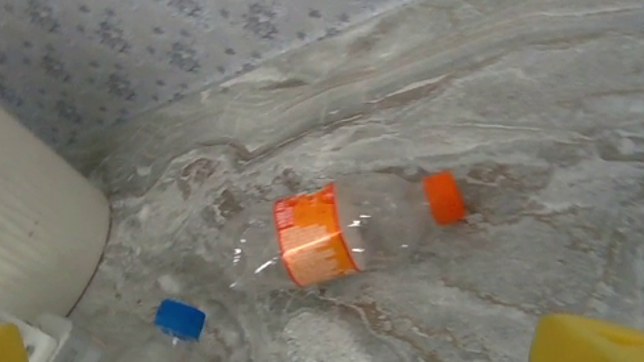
Does the width of the orange-label bottle at x=314, y=248 fall short of 0.7 inches?
[1] Yes
[2] No
Answer: 2
What displacement of the orange-capped bottle at x=366, y=221, in camera-frame left/right, up/down and forward/back, would make it coincide with the orange-label bottle at x=314, y=248?
[1] right: 1.2 inches, then down: 0.7 inches, then forward: 0.2 inches
[2] left: 1.2 inches, then down: 0.7 inches, then forward: 0.2 inches
Answer: 2
